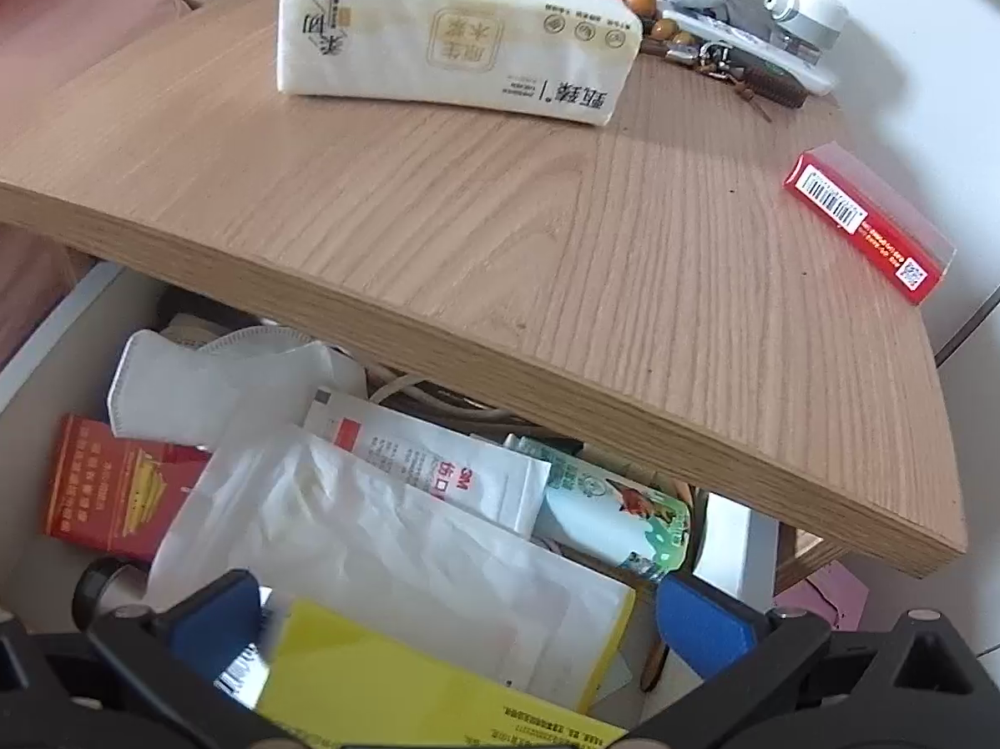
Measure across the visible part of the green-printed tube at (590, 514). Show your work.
Actual size: about 3.7 cm
Opposite edges: (576, 550), (607, 472)
Size in pixels = sqrt((607 - 576)^2 + (550 - 472)^2) = 84 px
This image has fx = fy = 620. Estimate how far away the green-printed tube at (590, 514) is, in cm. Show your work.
Distance = focal length * actual size / size in pixels = 620 * 3.7 / 84 = 27.3 cm
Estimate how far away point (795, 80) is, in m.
0.31
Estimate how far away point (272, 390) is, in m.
0.24
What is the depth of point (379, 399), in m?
0.26
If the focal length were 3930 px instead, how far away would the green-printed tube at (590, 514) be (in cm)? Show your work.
Distance = focal length * actual size / size in pixels = 3930 * 3.7 / 84 = 173.1 cm
